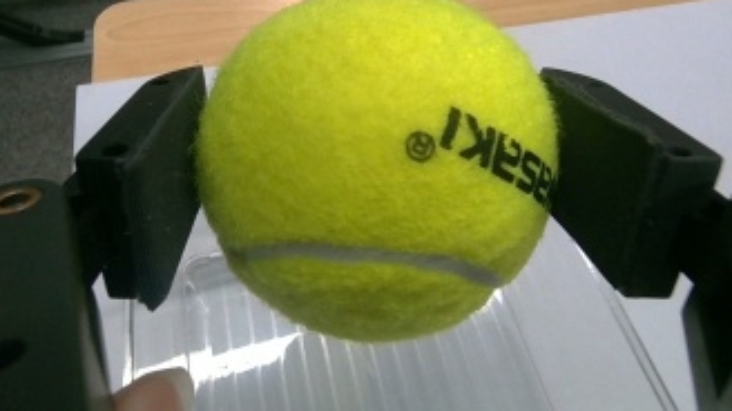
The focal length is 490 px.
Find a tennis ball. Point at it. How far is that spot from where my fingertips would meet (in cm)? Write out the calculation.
Where the fingertips would meet: pixel (360, 122), depth ≈ 10.8 cm
Tennis ball: pixel (376, 141), depth ≈ 7.7 cm
Forward = object depth - fingertip depth = 7.7 - 10.8 = -3.1 cm
Right of the fingertips ≈ 0.1 cm
Down from the fingertips ≈ 0.4 cm
Total distance = sqrt(forward^2 + right^2 + down^2) = sqrt((-3.1)^2 + 0.1^2 + 0.4^2) = 3.1 cm
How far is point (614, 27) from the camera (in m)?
0.356
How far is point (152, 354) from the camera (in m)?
0.216
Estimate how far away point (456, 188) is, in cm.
7.9
